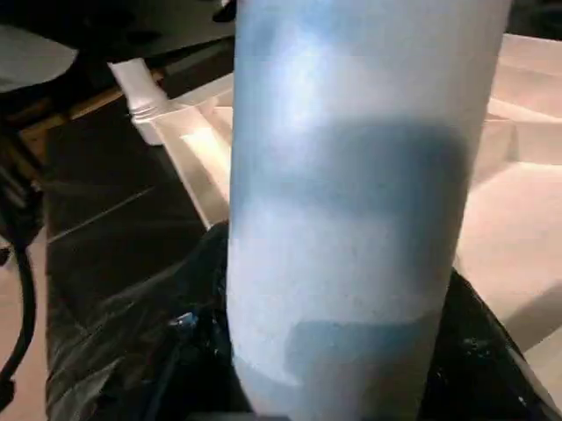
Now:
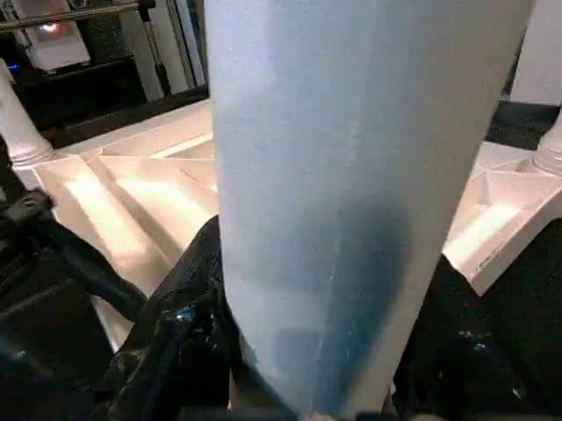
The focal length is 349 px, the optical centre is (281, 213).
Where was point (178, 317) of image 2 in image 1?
on the gripper
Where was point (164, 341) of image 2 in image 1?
on the gripper
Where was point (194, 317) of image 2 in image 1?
on the gripper
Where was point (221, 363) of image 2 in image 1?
on the gripper
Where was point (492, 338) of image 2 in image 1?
on the gripper
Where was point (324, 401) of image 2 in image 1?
out of view
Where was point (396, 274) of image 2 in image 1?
on the gripper
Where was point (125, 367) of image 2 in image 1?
on the gripper
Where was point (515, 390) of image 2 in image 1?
on the gripper
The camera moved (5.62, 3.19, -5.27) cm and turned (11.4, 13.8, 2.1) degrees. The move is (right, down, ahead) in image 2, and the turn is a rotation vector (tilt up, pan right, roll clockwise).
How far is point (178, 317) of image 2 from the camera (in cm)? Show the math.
Same point in image 1: it moves with the camera, so can't triangulate
Depth ≈ 6.6 cm
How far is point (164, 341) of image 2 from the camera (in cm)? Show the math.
Same point in image 1: it moves with the camera, so can't triangulate
Depth ≈ 6.2 cm
